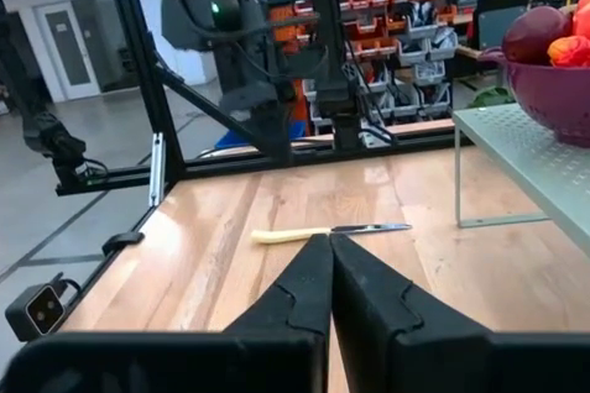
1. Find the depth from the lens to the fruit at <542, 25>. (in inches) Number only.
12
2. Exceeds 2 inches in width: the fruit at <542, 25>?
No.
